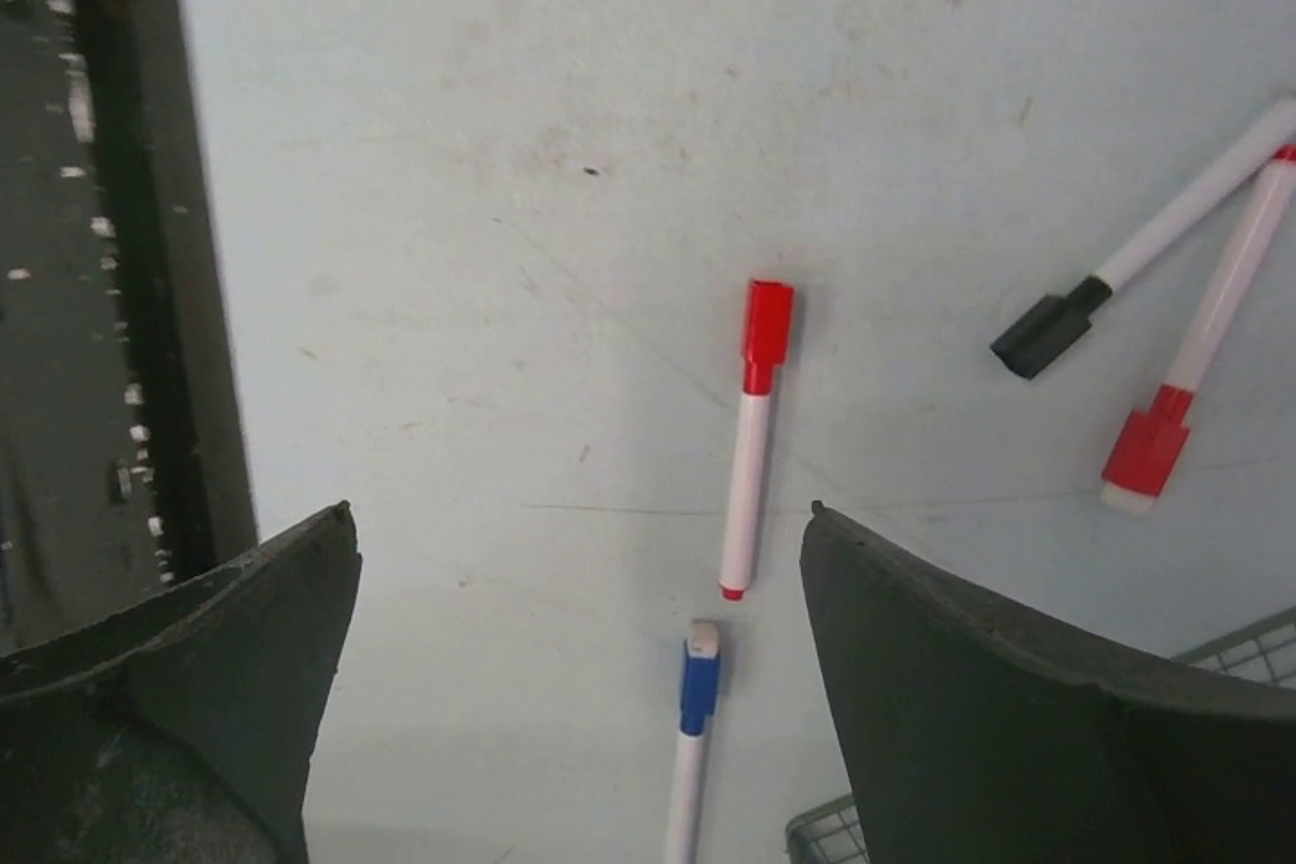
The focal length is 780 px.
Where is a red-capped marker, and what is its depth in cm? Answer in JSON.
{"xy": [767, 310], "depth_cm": 22.8}
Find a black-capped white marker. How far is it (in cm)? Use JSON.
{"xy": [1048, 328], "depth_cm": 22.6}
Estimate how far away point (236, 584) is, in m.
0.101
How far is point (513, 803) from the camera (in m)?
0.296
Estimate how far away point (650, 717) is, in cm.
28.2
